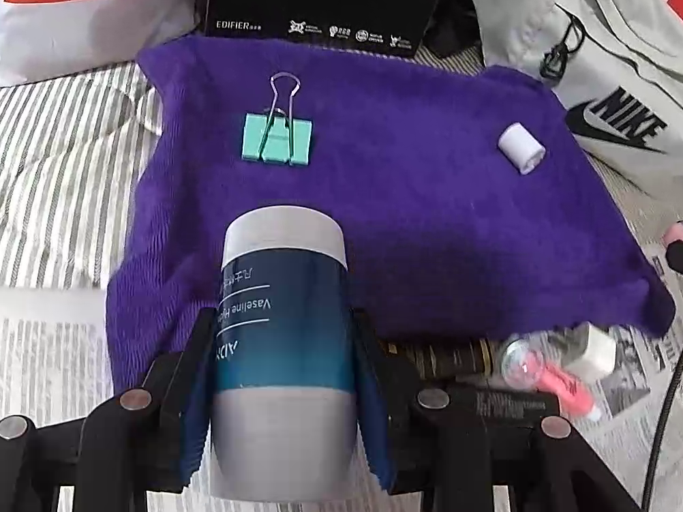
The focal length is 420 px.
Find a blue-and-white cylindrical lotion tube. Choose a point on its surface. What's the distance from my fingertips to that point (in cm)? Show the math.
Where the fingertips would meet: pixel (281, 322), depth ≈ 13.1 cm
Blue-and-white cylindrical lotion tube: pixel (283, 387), depth ≈ 8.4 cm
Forward = object depth − fingertip depth = 8.4 − 13.1 = -4.7 cm
Right of the fingertips ≈ 0.0 cm
Down from the fingertips ≈ 0.2 cm
Straight-line distance = √(forward² + right² + down²) = √((-4.7)² + 0.0² + 0.2²) = 4.7 cm
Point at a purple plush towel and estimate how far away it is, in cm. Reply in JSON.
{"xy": [457, 245], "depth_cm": 24.3}
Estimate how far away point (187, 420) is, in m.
0.075
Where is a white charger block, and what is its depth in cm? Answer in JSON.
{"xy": [518, 144], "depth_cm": 29.2}
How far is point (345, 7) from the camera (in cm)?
33.6
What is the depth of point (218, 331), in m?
0.103
